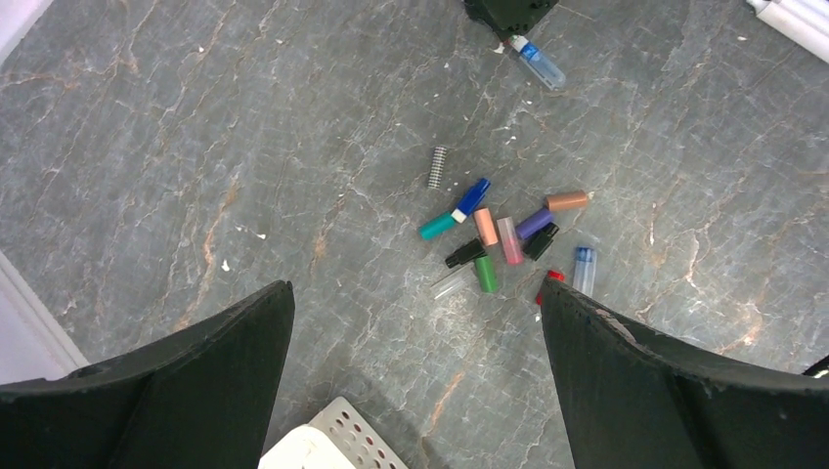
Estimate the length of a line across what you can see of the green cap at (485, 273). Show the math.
True size ≈ 3.0 cm
Endpoints: (482, 257), (490, 292)
Size in the image = √((490 − 482)² + (292 − 257)²) = 36 px
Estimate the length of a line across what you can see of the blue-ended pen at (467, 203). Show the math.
True size ≈ 4.3 cm
Endpoints: (455, 221), (486, 179)
Size in the image = √((486 − 455)² + (221 − 179)²) = 52 px
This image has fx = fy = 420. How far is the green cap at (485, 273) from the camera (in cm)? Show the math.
Distance from the camera = focal length × true size / size in the image = 420 × 3.0 / 36 = 35.0 cm
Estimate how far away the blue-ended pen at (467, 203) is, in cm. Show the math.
Distance from the camera = focal length × true size / size in the image = 420 × 4.3 / 52 = 34.7 cm
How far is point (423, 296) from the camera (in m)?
0.369
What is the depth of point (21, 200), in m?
0.432
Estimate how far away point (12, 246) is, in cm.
43.6
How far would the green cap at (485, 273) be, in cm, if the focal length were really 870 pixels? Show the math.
Distance from the camera = focal length × true size / size in the image = 870 × 3.0 / 36 = 72.5 cm
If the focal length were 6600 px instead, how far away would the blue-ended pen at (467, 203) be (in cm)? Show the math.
Distance from the camera = focal length × true size / size in the image = 6600 × 4.3 / 52 = 545.8 cm
